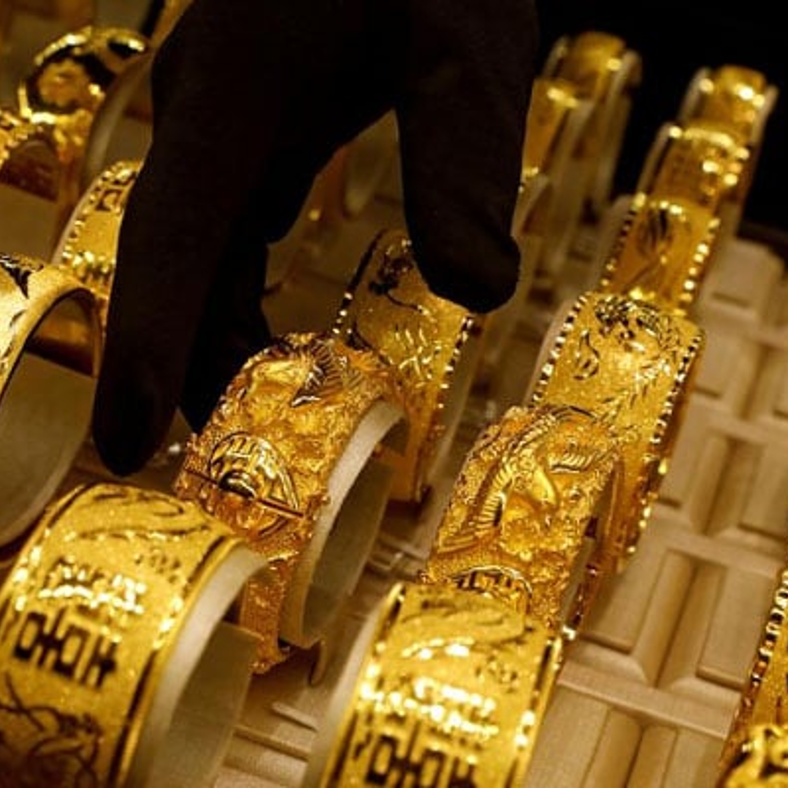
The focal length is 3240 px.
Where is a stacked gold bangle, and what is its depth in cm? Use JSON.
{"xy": [296, 477], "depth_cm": 58.5}
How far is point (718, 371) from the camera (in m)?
0.746
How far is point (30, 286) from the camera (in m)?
0.613
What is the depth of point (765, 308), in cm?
78.1
